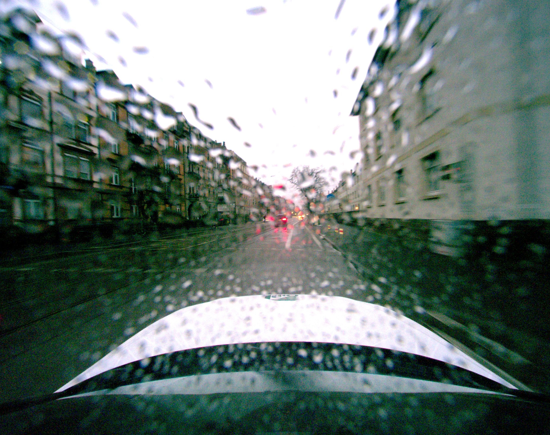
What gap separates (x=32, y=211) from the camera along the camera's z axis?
16350mm

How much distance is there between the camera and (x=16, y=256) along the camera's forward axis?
1079 cm

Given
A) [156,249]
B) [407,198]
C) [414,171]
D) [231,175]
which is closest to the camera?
[414,171]

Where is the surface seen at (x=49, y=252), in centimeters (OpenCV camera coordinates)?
(-1328, 204, 1191)

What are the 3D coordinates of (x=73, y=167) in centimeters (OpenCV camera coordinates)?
(-1909, -447, 1912)

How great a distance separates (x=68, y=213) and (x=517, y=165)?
28.4 meters

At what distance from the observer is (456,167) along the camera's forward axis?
5.88 metres

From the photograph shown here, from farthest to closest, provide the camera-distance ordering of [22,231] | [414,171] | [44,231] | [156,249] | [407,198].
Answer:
[44,231], [22,231], [156,249], [407,198], [414,171]

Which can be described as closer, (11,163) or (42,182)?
(11,163)

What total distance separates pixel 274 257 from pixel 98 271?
18.5 feet

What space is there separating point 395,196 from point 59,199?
2613 centimetres

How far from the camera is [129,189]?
25002 mm

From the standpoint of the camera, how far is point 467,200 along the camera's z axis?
5.95 meters

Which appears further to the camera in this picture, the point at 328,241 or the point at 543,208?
the point at 328,241

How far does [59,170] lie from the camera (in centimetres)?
1790

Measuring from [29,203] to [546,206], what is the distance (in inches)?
1134

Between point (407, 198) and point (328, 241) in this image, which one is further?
point (328, 241)

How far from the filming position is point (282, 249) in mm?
9344

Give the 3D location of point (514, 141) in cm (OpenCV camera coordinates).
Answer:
(613, -191, 536)

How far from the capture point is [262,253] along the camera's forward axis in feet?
27.6

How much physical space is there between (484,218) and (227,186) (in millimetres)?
53784

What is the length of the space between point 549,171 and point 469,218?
1886 mm

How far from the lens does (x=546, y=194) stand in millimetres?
5136
